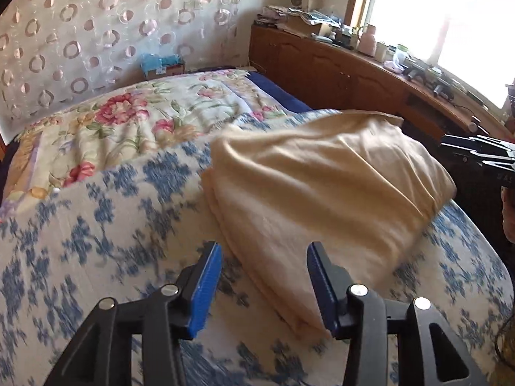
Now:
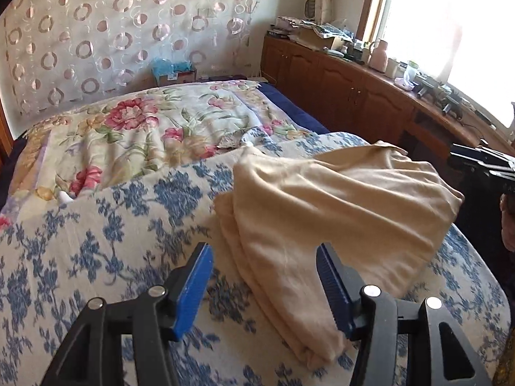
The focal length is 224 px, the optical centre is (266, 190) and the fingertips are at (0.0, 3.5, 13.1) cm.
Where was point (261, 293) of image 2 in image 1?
[252, 264]
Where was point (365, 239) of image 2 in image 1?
[353, 209]
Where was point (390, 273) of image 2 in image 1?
[384, 243]
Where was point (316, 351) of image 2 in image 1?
[313, 324]
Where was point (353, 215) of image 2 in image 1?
[337, 184]
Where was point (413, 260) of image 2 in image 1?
[408, 231]
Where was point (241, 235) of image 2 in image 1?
[222, 207]
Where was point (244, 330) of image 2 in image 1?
[236, 304]
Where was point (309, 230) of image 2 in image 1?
[290, 199]
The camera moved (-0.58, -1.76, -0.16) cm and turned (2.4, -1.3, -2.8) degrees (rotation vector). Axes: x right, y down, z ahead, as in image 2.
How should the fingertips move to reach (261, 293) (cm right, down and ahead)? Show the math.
Match in image 1: (252, 264)
Lens distortion: too large to triangulate
Depth: about 15.8 cm
Right of the camera: about -0.3 cm
Down from the camera: about 7.8 cm
Offset = (right, down, depth) - fingertips = (-0.3, 7.8, 15.8) - (0.0, 3.5, 13.1) = (-0.3, 4.3, 2.7) cm
Would closing now pinch that exact spot? no
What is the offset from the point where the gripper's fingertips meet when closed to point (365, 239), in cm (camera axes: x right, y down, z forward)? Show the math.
Match in image 1: (353, 209)
Lens distortion: too large to triangulate
Depth: about 16.6 cm
Right of the camera: about 8.1 cm
Down from the camera: about 4.0 cm
Offset = (right, down, depth) - fingertips = (8.1, 4.0, 16.6) - (0.0, 3.5, 13.1) = (8.1, 0.5, 3.5) cm
Would closing now pinch that exact spot? no
